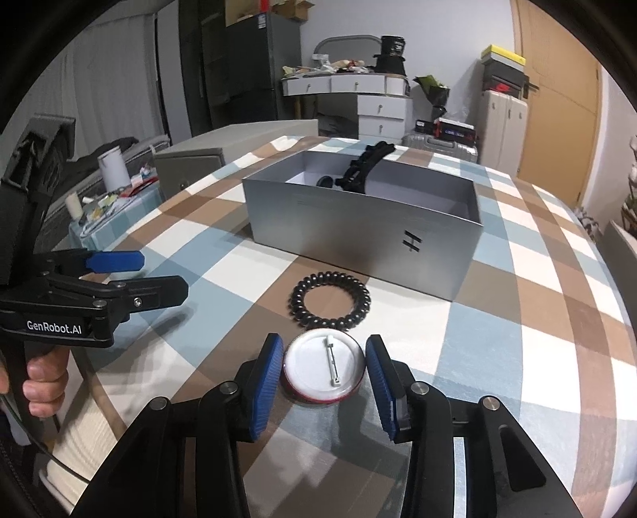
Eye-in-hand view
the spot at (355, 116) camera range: 1.800 m
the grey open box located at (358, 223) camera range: 0.159 m
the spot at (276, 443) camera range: 0.099 m
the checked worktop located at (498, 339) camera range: 0.134 m
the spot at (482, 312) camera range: 0.152 m
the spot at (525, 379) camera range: 0.108 m
